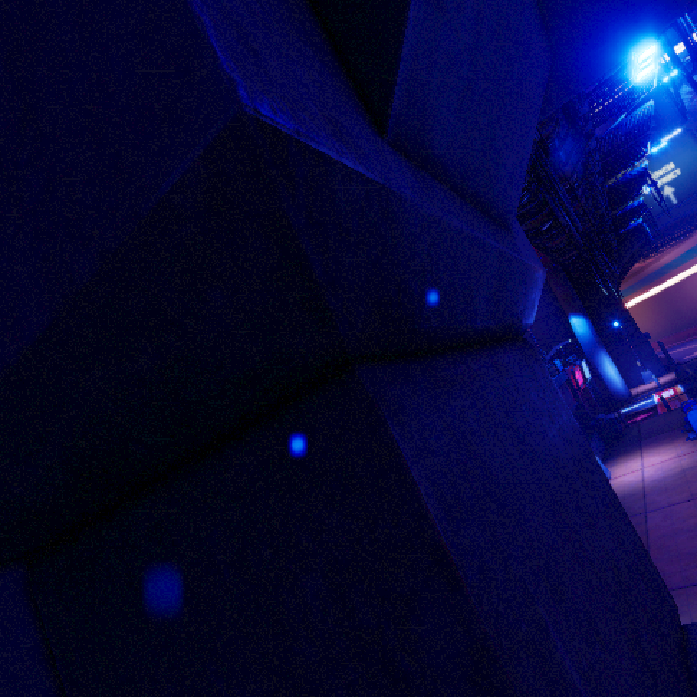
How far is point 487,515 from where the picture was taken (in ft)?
4.09

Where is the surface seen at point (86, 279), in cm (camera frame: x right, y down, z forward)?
(-53, -14, 98)

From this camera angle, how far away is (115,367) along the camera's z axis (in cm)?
116

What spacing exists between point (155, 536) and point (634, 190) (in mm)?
32100

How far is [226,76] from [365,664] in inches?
51.8

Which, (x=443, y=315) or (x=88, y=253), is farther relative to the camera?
(x=443, y=315)

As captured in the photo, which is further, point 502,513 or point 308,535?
point 502,513

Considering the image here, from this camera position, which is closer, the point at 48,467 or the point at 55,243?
the point at 55,243

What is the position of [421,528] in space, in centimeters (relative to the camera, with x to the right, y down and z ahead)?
(17, 42, 104)

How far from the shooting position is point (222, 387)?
1191 mm

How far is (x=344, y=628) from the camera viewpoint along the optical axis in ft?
3.87

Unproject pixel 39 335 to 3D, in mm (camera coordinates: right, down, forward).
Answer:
(-702, -27, 1097)

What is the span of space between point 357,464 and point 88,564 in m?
1.35

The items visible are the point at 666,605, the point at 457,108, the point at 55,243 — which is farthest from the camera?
the point at 666,605

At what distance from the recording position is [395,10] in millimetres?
1290

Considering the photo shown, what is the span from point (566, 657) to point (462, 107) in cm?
181

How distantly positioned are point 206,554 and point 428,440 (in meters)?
0.81

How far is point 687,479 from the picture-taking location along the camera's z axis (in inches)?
592

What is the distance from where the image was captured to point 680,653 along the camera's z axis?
6.87ft

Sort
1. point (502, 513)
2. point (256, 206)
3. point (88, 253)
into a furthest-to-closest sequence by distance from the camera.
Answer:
point (502, 513)
point (88, 253)
point (256, 206)

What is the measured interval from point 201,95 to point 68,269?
0.49 meters

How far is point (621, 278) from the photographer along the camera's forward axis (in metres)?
43.8

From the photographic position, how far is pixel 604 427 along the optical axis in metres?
25.1
